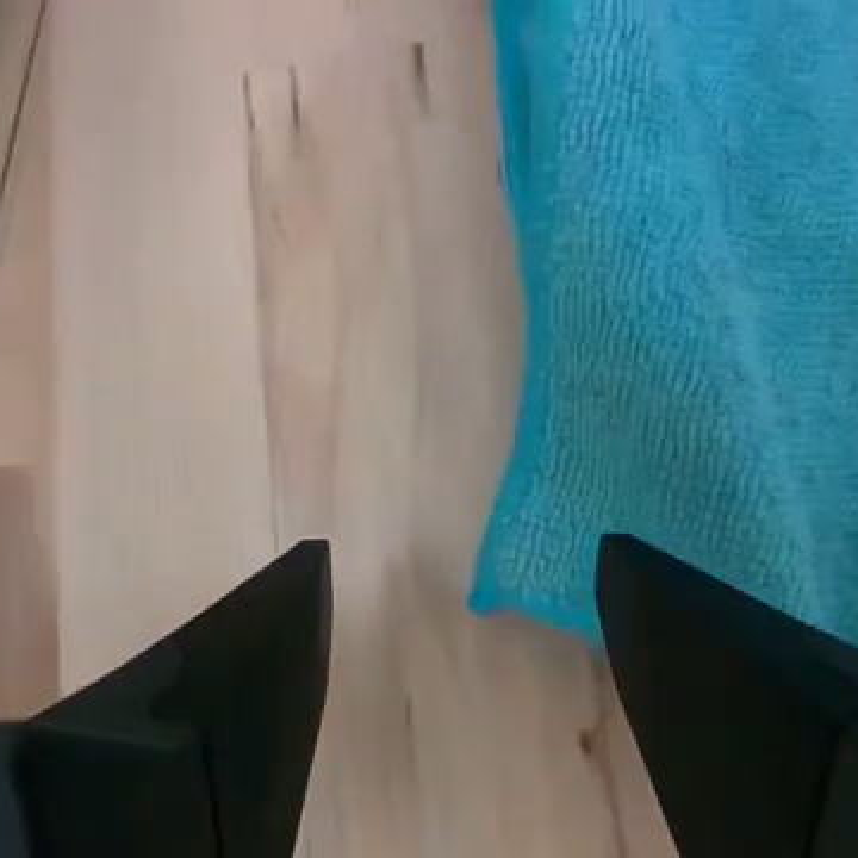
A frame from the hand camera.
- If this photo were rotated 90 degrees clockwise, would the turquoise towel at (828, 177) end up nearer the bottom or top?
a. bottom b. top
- a
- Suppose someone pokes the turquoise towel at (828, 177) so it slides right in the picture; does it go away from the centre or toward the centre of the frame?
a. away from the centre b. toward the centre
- a
